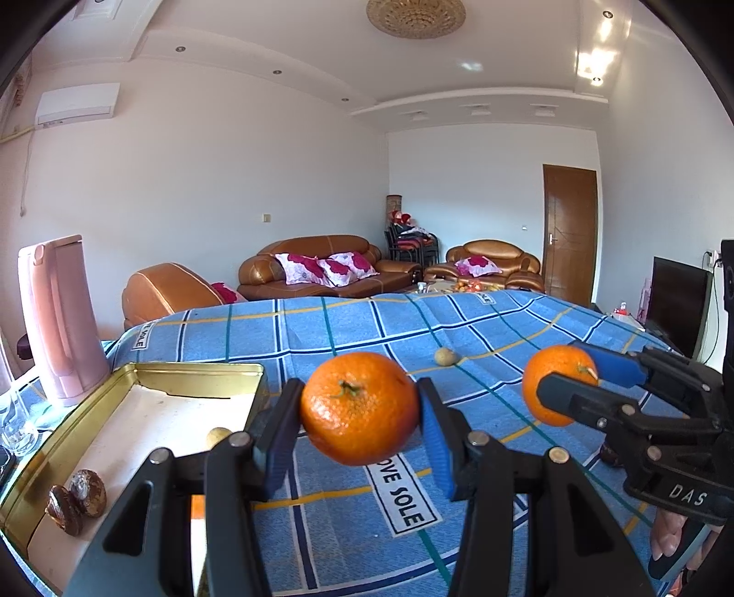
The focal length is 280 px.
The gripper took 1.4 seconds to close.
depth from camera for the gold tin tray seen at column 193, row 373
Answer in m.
About 0.27 meters.
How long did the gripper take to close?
The gripper took 1.4 seconds to close.
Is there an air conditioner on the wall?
Yes, there is.
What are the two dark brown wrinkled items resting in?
In the gold-rimmed tray.
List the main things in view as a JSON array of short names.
["orange fruits", "grippers", "blue checked cloth", "gold-rimmed tray", "brown wrinkled items", "small pale round items", "pink jug", "brown sofas", "cushions", "air conditioner", "ceiling light", "door", "television"]
